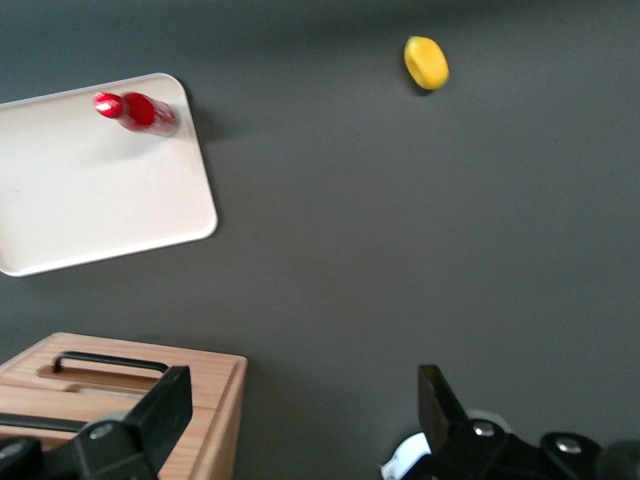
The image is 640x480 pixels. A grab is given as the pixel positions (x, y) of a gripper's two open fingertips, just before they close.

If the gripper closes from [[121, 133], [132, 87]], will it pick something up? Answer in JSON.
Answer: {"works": true}

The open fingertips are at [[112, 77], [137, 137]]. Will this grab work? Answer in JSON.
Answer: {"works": true}

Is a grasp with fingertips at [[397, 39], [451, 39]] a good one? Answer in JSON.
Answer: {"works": false, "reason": "slips"}

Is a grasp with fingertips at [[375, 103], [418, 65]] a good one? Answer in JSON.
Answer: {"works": false, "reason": "finger_hits_object"}

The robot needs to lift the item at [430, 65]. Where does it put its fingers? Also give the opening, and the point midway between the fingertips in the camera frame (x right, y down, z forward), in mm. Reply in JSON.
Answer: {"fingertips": [[399, 76], [447, 56]], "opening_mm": 82, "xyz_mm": [154, -272, 597]}

